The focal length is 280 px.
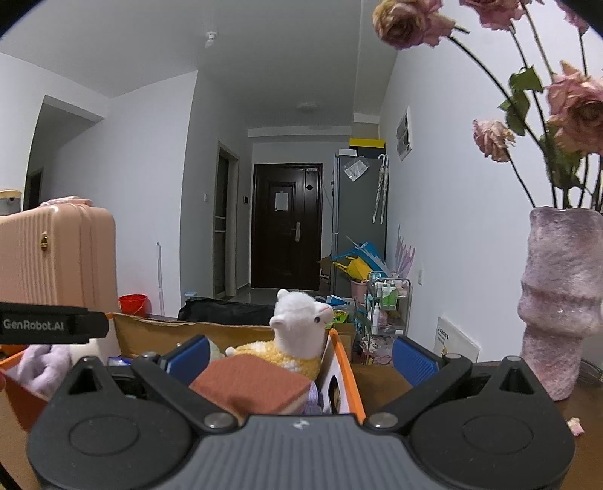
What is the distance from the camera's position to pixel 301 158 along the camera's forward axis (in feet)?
14.672

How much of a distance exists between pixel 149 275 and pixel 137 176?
3.485ft

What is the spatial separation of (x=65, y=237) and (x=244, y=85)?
3327 mm

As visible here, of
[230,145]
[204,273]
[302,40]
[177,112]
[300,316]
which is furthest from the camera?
[230,145]

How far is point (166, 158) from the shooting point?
2438 millimetres

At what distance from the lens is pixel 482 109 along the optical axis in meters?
0.733

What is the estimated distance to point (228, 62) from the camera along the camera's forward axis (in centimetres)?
222.9

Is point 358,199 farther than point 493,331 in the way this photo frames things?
Yes

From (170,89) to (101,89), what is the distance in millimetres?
1024

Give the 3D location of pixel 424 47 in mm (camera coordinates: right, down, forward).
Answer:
(739, -1361, 1163)

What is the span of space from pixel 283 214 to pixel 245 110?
1859 millimetres

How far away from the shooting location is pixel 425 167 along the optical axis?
57.89 inches

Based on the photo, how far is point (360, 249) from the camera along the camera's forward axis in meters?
2.343

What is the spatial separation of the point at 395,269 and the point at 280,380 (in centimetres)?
222.1

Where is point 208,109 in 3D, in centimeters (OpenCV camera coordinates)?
(-108.3, -189.8, 274.6)

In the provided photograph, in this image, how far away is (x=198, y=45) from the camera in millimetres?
1845

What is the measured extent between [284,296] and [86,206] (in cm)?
37.0

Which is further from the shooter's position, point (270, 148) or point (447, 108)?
point (270, 148)

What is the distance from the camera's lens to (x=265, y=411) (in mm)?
151

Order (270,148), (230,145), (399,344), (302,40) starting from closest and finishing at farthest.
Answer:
1. (399,344)
2. (302,40)
3. (230,145)
4. (270,148)

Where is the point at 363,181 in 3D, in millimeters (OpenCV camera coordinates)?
(626, -934, 2727)

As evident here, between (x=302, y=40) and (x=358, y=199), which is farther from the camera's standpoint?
(x=358, y=199)

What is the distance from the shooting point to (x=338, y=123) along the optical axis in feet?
13.031
